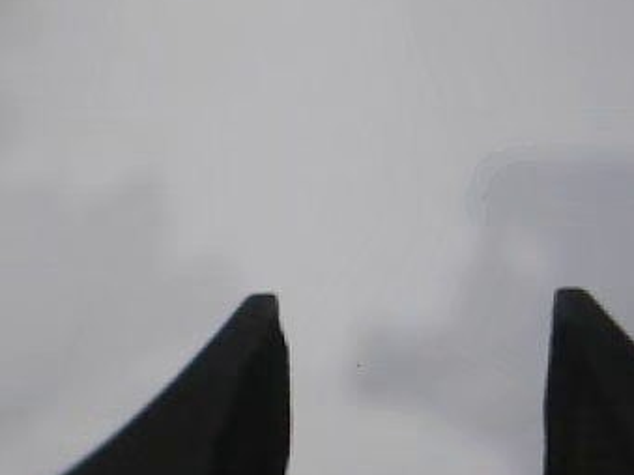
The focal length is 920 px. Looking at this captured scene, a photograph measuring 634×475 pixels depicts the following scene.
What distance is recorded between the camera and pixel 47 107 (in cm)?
44.3

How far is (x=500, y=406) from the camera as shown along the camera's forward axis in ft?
1.16

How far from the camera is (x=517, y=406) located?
1.161 ft

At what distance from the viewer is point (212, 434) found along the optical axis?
3.41 inches

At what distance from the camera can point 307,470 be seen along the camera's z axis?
0.35 meters

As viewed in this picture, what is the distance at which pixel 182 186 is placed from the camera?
0.41m

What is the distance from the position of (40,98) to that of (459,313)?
222 mm

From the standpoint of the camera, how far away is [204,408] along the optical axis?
0.298 ft

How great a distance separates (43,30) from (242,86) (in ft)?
0.35

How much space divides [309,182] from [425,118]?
6.5 centimetres

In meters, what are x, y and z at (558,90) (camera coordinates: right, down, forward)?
(0.117, -0.071, 0.434)

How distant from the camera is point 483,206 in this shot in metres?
0.40

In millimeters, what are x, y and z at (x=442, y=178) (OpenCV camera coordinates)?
(56, -26, 411)

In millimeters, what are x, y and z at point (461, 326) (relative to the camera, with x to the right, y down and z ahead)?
(58, 36, 372)

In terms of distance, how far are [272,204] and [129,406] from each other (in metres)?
0.10

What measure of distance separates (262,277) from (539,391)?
122 mm

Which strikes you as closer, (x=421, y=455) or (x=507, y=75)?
(x=421, y=455)

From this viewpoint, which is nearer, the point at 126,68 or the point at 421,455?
the point at 421,455

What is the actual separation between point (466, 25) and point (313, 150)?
0.11 metres

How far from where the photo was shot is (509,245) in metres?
0.39
